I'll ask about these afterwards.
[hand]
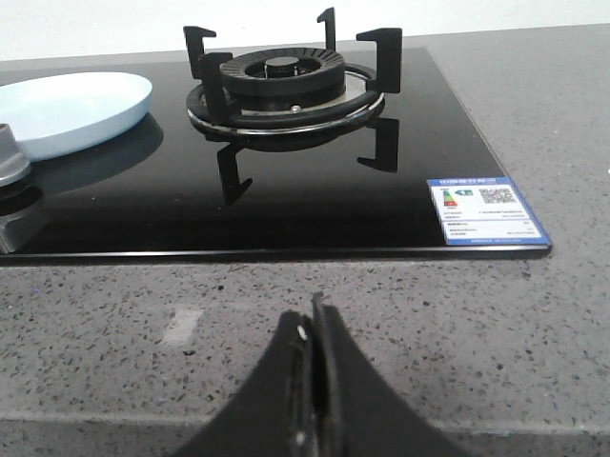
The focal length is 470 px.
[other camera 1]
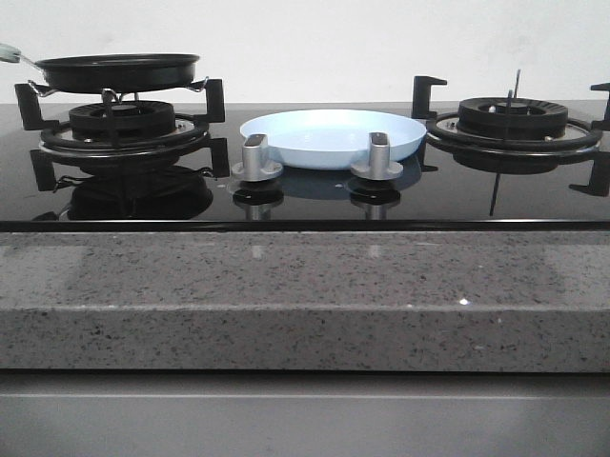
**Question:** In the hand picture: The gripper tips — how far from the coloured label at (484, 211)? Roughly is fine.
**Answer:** 16 cm

